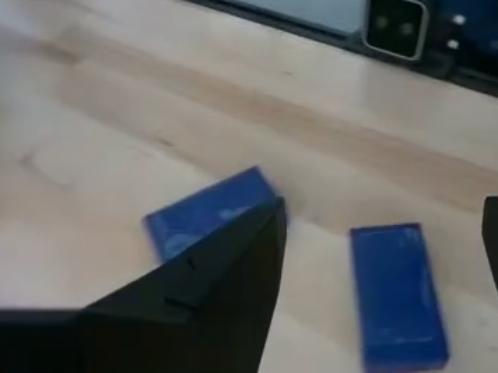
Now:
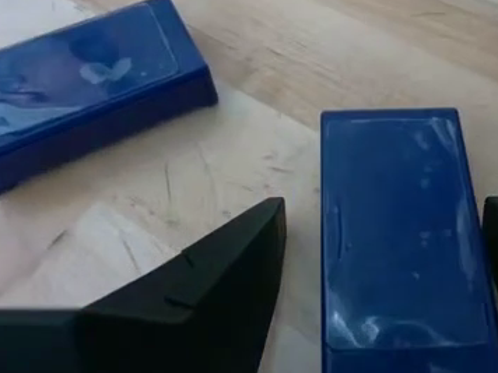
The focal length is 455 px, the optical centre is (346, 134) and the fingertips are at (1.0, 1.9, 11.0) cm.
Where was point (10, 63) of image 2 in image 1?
[182, 211]
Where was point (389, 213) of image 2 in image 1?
[387, 279]
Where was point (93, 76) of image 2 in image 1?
[225, 216]
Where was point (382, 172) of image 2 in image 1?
[383, 259]
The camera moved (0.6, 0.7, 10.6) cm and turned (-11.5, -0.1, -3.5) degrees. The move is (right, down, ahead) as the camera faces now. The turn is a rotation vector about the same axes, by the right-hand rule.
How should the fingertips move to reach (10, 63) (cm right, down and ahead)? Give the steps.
Match in image 1: (182, 211)
Lens distortion: small
Corrected for the turn = (182, 211) rotated by (11.5, 0.1, 3.5) degrees = (183, 109)
Disparity in x = 183 - 10 = 173 px
Pixels from centre = 183 - 346 = -163 px
Depth = (focal length · move right - pixels from centre · move ahead) / disparity = (455 · 0.6 - (-163) · 10.6) / 173 = (273 - (-1727.8)) / 173 = 2000.8 / 173 = 11.6 cm
Right of the camera = (x - centre x) · depth / focal length = (10 - 346) · 11.6 / 455 = -8.6 cm
Down from the camera = (y - centre y) · depth / focal length = (63 - 134) · 11.6 / 455 = -1.8 cm
From the fingertips = (right, down, depth) - fingertips = (-8.6, -1.8, 11.6) - (1.0, 1.9, 11.0) = (-9.6, -3.7, 0.6) cm
If I closed now, would that point be between the fingertips? no
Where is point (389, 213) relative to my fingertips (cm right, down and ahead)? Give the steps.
Match in image 1: (387, 279)
Lens distortion: small, but there's too little parallax to triangulate reliably
Depth ≈ 9.6 cm
Right of the camera = (x - centre x) · depth / focal length = (389 - 346) · 9.6 / 455 = 0.9 cm
Down from the camera = (y - centre y) · depth / focal length = (213 - 134) · 9.6 / 455 = 1.7 cm
From the fingertips = (right, down, depth) - fingertips = (0.9, 1.7, 9.6) - (1.0, 1.9, 11.0) = (-0.1, -0.2, -1.4) cm
If I closed now, would that point be between the fingertips? yes
